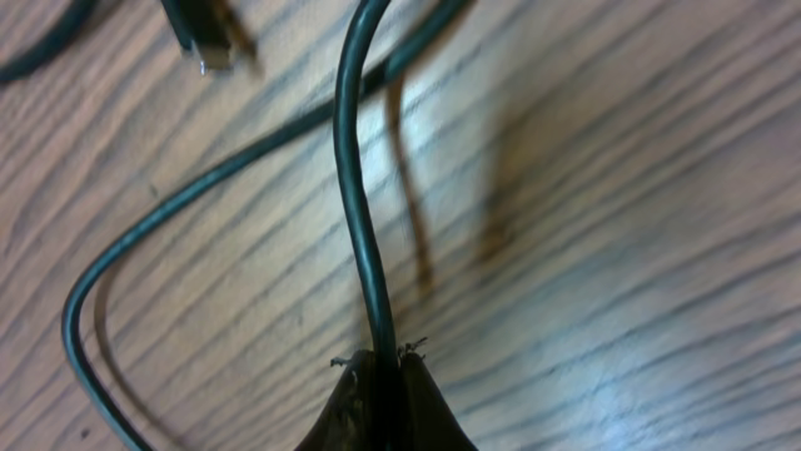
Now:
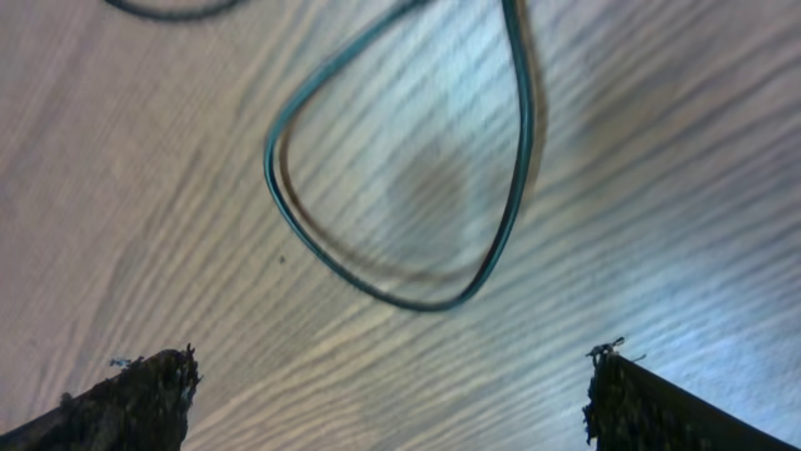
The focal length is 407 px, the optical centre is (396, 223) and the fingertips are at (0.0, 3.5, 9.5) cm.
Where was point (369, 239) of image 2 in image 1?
[207, 422]
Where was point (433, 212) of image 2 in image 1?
[294, 396]
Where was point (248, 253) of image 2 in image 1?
[34, 419]
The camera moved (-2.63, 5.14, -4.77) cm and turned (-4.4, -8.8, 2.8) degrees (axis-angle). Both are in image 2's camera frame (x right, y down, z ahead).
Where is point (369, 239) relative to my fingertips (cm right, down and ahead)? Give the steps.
Same point in image 1: (207, 422)
Lens distortion: small
With the camera's turn undone = (207, 422) rotated by (4.4, 8.8, -2.8) degrees = (291, 382)
Disparity in y = 382 − 239 = 143 px
Pixels from centre = 382 − 223 = 159 px
Depth = (focal length × move down − pixels from centre × move ahead) ÷ disparity = (407 × 5.14 − 159 × (-4.77)) ÷ 143 = (2091.98 − (-758.43)) ÷ 143 = 2850.41 ÷ 143 = 19.9 cm
Right of the camera = (x − centre x) × depth ÷ focal length = (369 − 396) × 19.9 ÷ 407 = -1.3 cm
Down from the camera = (y − centre y) × depth ÷ focal length = (239 − 223) × 19.9 ÷ 407 = 0.8 cm
From the fingertips = (right, down, depth) − fingertips = (-1.3, 0.8, 19.9) − (0.0, 3.5, 9.5) = (-1.3, -2.7, 10.4) cm
Would closing now pinch that exact spot? no
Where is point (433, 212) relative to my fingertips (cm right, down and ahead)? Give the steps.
Same point in image 1: (294, 396)
Lens distortion: small
With the camera's turn undone = (294, 396) rotated by (4.4, 8.8, -2.8) degrees = (368, 360)
Disparity in y = 360 − 212 = 148 px
Pixels from centre = 360 − 223 = 137 px
Depth = (focal length × move down − pixels from centre × move ahead) ÷ disparity = (407 × 5.14 − 137 × (-4.77)) ÷ 148 = (2091.98 − (-653.49)) ÷ 148 = 2745.47 ÷ 148 = 18.6 cm
Right of the camera = (x − centre x) × depth ÷ focal length = (433 − 396) × 18.6 ÷ 407 = 1.7 cm
Down from the camera = (y − centre y) × depth ÷ focal length = (212 − 223) × 18.6 ÷ 407 = -0.5 cm
From the fingertips = (right, down, depth) − fingertips = (1.7, -0.5, 18.6) − (0.0, 3.5, 9.5) = (1.7, -4.0, 9.1) cm
Would closing now pinch that exact spot? no
